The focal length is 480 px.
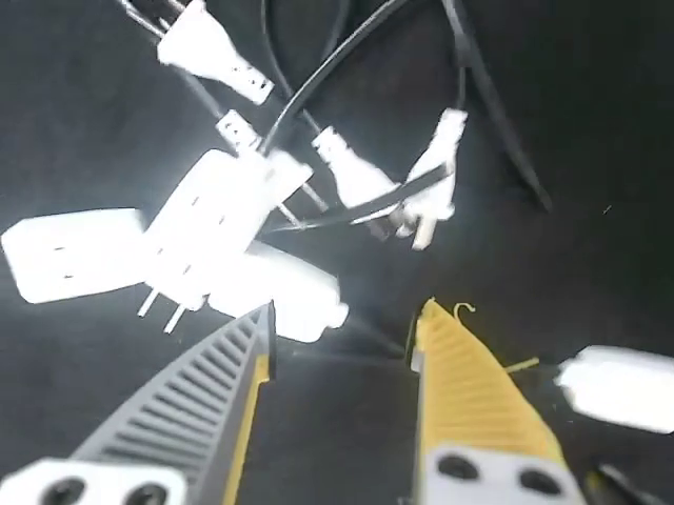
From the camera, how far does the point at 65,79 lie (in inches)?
7.00

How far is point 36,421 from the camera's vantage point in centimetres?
24.0

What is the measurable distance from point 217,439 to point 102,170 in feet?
0.46

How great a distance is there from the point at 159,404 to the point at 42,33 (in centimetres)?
15.1

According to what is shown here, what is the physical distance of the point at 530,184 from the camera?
0.19 metres

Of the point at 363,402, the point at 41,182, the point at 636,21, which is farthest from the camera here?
the point at 363,402

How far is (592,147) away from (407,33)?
3.30 inches

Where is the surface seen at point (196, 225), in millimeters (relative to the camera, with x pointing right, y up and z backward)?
(-46, 7, -172)

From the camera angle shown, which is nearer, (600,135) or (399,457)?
(600,135)

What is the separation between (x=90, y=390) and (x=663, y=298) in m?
0.27

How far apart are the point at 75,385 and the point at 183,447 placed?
181 millimetres

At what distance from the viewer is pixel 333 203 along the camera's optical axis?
19.3 centimetres

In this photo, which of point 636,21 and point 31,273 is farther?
point 31,273

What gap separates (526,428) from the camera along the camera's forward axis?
85 mm

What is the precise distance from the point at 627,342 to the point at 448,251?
3.91 inches

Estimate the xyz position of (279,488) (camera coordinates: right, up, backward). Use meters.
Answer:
(-0.024, -0.131, -0.258)

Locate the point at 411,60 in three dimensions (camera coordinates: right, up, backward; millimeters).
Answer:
(31, 66, -172)

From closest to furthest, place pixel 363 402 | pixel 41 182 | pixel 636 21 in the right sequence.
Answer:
1. pixel 636 21
2. pixel 41 182
3. pixel 363 402

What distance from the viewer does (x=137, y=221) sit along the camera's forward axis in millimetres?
191

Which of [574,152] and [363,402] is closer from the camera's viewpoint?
[574,152]

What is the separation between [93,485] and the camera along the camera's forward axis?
69 millimetres

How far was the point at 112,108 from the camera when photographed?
18.0 cm

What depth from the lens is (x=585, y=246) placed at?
0.662 feet
